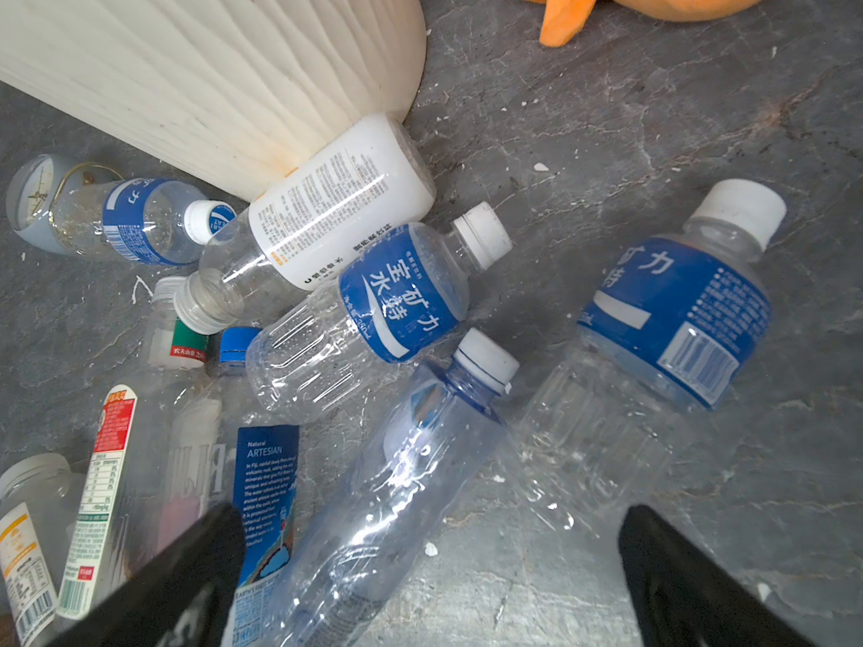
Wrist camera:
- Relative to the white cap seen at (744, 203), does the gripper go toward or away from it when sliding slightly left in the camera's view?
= away from
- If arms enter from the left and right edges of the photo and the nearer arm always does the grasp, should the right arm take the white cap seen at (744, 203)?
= yes
